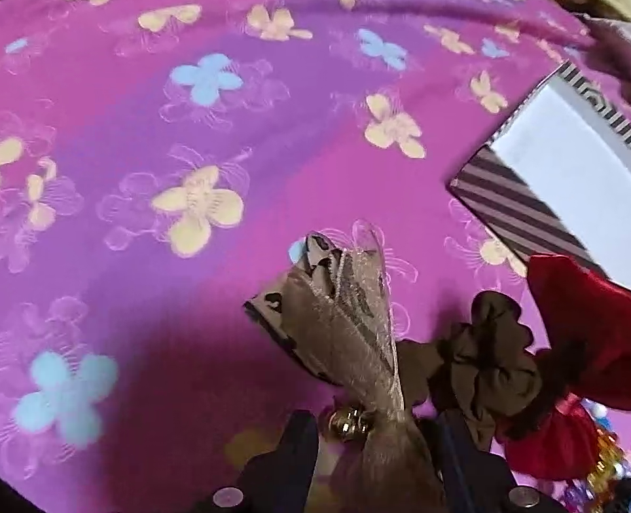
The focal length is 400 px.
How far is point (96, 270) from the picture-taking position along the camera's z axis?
139 mm

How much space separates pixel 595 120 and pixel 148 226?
36.7 cm

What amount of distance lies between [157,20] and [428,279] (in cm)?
21.6

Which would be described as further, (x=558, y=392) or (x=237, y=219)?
(x=237, y=219)

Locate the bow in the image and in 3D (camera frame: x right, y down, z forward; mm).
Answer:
(355,310), at (13, 17, 127)

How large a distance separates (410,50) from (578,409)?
0.257 meters

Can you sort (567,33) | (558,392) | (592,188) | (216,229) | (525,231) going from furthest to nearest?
(567,33) → (592,188) → (525,231) → (216,229) → (558,392)

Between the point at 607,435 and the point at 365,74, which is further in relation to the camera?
the point at 365,74

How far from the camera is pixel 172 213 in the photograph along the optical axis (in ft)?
0.513

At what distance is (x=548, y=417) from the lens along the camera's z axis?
0.391ft

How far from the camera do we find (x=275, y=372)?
14.1 cm

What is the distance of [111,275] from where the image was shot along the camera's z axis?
0.459ft

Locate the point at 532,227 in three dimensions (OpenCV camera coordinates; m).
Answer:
(0.106, -0.017, 0.178)

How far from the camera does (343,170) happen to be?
0.625ft

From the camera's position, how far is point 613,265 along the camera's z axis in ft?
0.734

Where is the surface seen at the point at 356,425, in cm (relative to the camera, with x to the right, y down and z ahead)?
(1.3, 5.8, 13.0)

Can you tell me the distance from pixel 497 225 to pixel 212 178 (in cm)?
14.2

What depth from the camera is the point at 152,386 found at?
12.7cm
